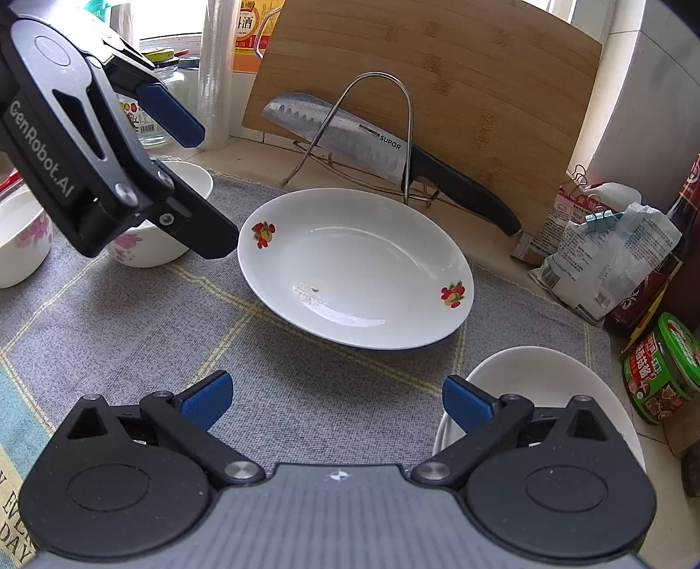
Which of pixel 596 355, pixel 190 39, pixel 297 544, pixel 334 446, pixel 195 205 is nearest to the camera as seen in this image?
pixel 297 544

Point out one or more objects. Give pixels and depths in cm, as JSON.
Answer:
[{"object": "pink-flowered bowl", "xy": [145, 250], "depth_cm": 20.0}, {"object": "cloth", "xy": [131, 320], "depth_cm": 19.6}]

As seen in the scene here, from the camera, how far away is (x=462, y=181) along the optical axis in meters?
0.271

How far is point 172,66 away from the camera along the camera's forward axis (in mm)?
335

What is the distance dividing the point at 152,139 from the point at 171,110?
0.318 meters

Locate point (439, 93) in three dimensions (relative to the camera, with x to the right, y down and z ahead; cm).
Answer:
(9.8, -20.2, 26.3)

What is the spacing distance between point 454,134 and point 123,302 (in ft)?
1.069

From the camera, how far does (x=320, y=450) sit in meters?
0.165

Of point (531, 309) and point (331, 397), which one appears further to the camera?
point (531, 309)

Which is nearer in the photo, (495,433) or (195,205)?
(495,433)

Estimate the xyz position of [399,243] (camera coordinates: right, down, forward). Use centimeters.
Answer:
(5.5, -5.1, 29.1)

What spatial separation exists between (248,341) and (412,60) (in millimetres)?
301

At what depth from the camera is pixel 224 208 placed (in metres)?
0.299

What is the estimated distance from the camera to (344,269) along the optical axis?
0.857 ft

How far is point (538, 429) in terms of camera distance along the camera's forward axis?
0.076m

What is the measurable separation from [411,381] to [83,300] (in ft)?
0.822

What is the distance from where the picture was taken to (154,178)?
78mm

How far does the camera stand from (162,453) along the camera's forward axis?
2.20 inches
